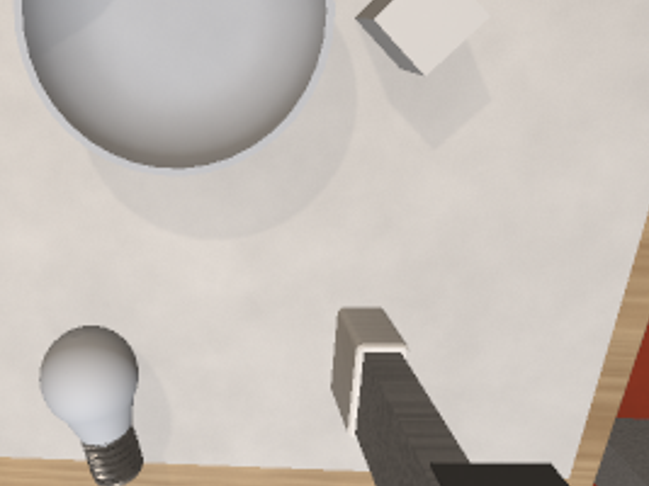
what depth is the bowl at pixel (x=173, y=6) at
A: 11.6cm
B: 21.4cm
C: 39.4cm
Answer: B
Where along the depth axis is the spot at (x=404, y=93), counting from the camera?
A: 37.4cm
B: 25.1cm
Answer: B
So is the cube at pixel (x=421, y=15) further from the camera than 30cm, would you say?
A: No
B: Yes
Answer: A
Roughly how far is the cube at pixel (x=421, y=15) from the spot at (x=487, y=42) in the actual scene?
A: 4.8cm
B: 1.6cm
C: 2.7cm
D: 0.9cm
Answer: A
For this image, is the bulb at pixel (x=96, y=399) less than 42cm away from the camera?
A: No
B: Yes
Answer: B
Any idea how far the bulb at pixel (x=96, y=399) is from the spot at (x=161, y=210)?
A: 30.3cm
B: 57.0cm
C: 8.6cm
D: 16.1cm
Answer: C
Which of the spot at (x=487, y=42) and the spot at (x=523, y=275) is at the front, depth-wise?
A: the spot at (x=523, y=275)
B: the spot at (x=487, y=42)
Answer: B
